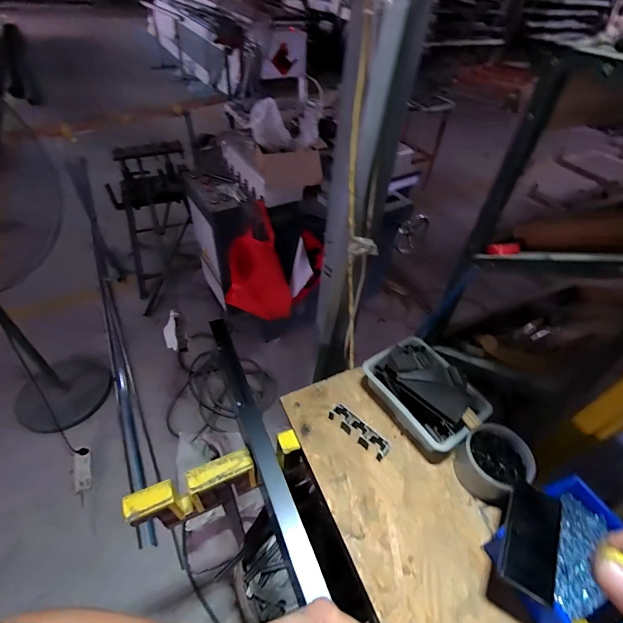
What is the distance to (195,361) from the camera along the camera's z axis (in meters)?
1.94

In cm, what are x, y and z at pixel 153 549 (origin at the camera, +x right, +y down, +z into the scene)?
(-62.2, 93.9, 137.7)

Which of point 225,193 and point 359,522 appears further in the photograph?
point 225,193

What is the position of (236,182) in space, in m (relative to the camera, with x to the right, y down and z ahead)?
(-0.305, -0.524, 1.417)

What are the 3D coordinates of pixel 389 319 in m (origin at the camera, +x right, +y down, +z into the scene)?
(0.507, 0.052, 2.282)

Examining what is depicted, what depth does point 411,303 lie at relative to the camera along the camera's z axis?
2.36 m

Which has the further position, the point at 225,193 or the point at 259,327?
the point at 259,327

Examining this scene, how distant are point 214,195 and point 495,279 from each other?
1.50 m

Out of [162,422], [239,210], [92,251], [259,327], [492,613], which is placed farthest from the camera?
[92,251]

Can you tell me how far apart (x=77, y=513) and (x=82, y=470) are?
0.18 metres

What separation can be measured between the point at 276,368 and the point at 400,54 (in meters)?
1.67

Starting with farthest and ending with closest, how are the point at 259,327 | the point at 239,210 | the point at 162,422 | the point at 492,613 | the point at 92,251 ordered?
the point at 92,251, the point at 259,327, the point at 162,422, the point at 239,210, the point at 492,613

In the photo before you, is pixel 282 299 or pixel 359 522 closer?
pixel 359 522

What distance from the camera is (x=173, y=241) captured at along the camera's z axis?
2.26 m

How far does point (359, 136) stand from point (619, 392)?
0.65 meters

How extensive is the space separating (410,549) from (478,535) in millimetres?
126

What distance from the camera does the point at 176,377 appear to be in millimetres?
1957

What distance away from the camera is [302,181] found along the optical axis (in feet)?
4.50

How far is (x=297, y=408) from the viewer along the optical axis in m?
0.77

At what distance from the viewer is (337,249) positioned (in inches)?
29.01

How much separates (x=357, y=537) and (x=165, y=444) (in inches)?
50.80

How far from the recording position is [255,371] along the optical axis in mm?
1954

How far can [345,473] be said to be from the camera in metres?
0.68
